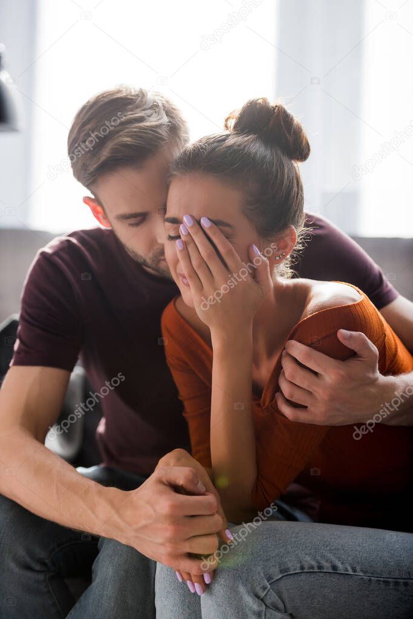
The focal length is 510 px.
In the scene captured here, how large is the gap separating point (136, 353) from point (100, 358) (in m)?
0.07

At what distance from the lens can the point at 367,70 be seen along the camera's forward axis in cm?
134

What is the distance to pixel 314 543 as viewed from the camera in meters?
0.60

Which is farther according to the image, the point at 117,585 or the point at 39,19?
the point at 39,19

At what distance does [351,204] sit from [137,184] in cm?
83

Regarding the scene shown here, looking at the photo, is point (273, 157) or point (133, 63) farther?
point (133, 63)

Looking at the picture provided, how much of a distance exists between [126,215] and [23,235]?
101 cm

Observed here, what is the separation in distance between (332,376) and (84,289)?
47cm

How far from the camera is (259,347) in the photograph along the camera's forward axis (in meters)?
0.79

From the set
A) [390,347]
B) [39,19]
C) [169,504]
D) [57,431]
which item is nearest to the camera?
[169,504]

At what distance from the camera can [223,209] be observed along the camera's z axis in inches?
26.9

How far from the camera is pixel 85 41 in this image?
54.2 inches

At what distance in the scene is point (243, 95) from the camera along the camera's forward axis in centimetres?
115

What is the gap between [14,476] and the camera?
0.76 metres

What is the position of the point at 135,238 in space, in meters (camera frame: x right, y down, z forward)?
(-0.12, -0.12, 0.85)

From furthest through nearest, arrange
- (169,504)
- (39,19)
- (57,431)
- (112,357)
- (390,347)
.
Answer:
(39,19) > (57,431) > (112,357) > (390,347) > (169,504)

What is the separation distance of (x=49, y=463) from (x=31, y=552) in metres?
0.14

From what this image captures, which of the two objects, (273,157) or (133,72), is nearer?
(273,157)

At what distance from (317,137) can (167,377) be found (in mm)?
883

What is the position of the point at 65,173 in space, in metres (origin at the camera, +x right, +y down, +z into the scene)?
(-0.34, -0.33, 1.22)

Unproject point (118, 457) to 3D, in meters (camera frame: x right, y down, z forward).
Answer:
(-0.17, 0.28, 0.95)

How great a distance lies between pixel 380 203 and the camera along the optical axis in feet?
4.43

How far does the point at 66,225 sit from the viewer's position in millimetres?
1482
